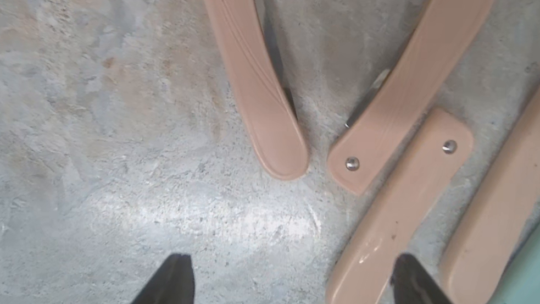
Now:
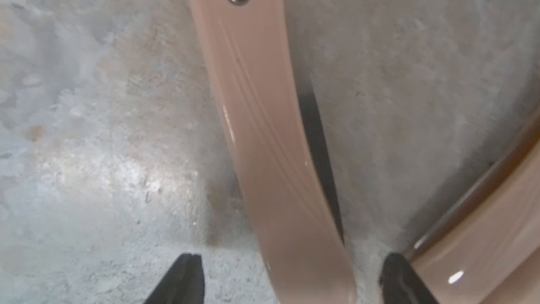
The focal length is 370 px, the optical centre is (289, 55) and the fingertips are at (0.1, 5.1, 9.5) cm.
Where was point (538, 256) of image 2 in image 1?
[424, 123]
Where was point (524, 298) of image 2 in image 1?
[418, 154]
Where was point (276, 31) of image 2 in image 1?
out of view
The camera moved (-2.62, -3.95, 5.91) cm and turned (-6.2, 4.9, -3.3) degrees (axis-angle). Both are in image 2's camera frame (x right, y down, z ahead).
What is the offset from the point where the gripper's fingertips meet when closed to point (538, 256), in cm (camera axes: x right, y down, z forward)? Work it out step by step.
Same point in image 1: (424, 123)
Lens distortion: small
Corrected for the turn = (424, 123) rotated by (6.2, -4.9, 3.3) degrees = (385, 87)
Disparity in y = 87 - 256 = -169 px
Pixels from centre = 87 - 55 = 32 px
Depth = (focal length * move down - pixels from centre * move ahead) / disparity = (370 * (-3.95) - 32 * 5.91) / (-169) = (-1461.5 - 189.12) / (-169) = -1650.62 / (-169) = 9.8 cm
Right of the camera ≈ 6.6 cm
Down from the camera ≈ 4.9 cm
Offset = (right, down, depth) - fingertips = (6.6, 4.9, 9.8) - (0.1, 5.1, 9.5) = (6.5, -0.2, 0.3) cm
Is that point where the fingertips would close? no
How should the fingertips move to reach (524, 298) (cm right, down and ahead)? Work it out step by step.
Same point in image 1: (418, 154)
Lens distortion: small
Corrected for the turn = (418, 154) rotated by (6.2, -4.9, 3.3) degrees = (376, 116)
Disparity in y = 116 - 298 = -182 px
Pixels from centre = 116 - 55 = 61 px
Depth = (focal length * move down - pixels from centre * move ahead) / disparity = (370 * (-3.95) - 61 * 5.91) / (-182) = (-1461.5 - 360.51) / (-182) = -1822.01 / (-182) = 10.0 cm
Right of the camera ≈ 6.4 cm
Down from the camera ≈ 6.1 cm
Offset = (right, down, depth) - fingertips = (6.4, 6.1, 10.0) - (0.1, 5.1, 9.5) = (6.3, 1.0, 0.5) cm
Is that point where the fingertips would close? no
